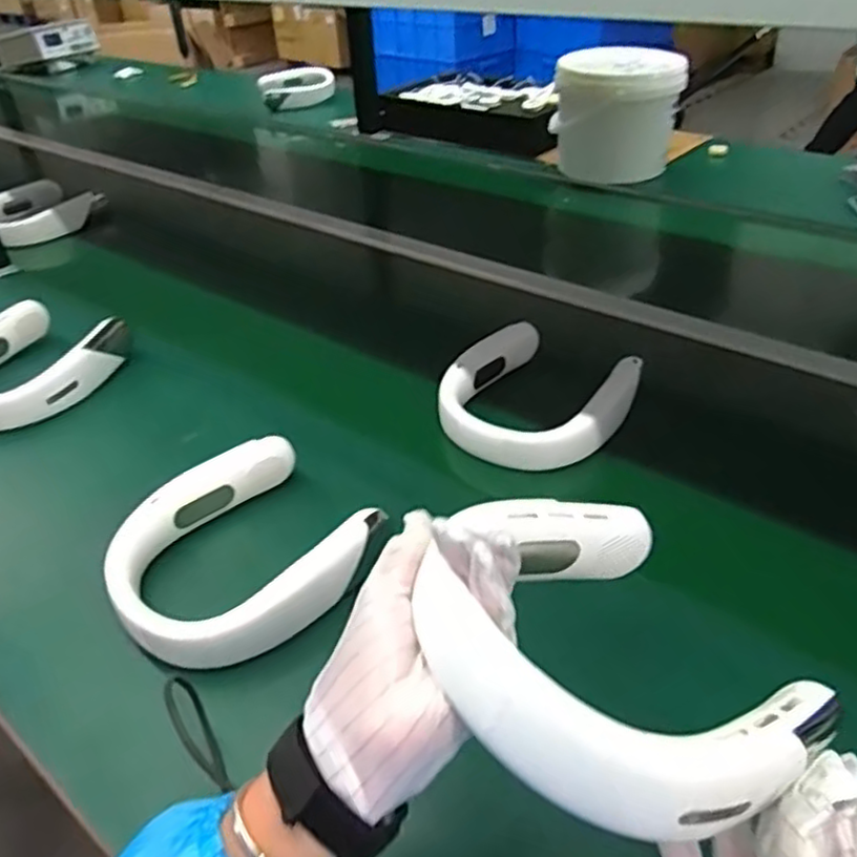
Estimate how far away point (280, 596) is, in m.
0.57
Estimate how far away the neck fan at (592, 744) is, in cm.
36.1
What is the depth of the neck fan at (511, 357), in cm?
76.4
